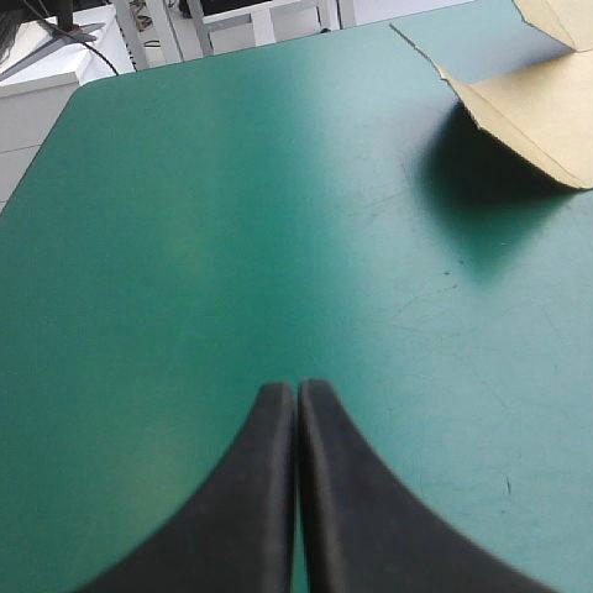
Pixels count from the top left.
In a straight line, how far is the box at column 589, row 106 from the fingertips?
That's about 17.3 inches.
